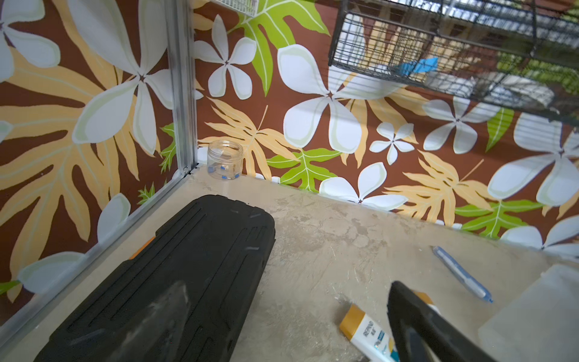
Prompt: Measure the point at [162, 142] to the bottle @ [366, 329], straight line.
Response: 493 mm

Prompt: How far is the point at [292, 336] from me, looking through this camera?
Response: 254 mm

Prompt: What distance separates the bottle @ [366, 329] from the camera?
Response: 255 mm

